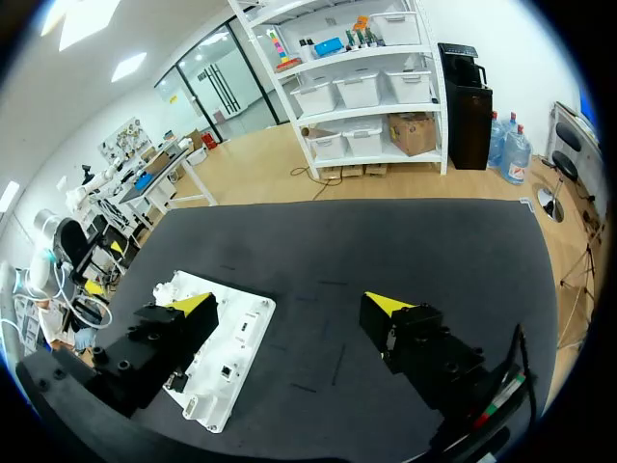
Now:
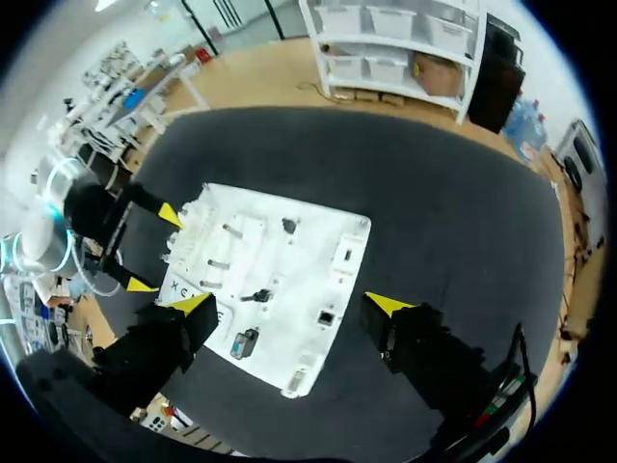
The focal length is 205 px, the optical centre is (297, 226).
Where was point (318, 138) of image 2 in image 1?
[251, 234]
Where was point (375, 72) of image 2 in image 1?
[355, 147]
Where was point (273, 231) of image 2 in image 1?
hidden
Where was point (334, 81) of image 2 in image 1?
[320, 163]
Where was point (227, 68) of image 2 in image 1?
[230, 155]
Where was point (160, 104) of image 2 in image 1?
[170, 188]
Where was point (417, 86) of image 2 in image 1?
[397, 149]
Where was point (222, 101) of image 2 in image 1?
[225, 189]
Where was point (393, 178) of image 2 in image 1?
[298, 264]
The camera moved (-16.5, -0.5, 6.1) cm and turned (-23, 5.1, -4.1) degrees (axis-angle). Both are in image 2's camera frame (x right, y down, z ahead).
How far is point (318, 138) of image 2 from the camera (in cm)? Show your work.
Match in image 1: (251, 234)
Lens distortion: too large to triangulate
Depth ≈ 32.5 cm
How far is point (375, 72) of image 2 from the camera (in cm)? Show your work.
Match in image 1: (355, 147)
Lens distortion: too large to triangulate
Depth ≈ 104.2 cm
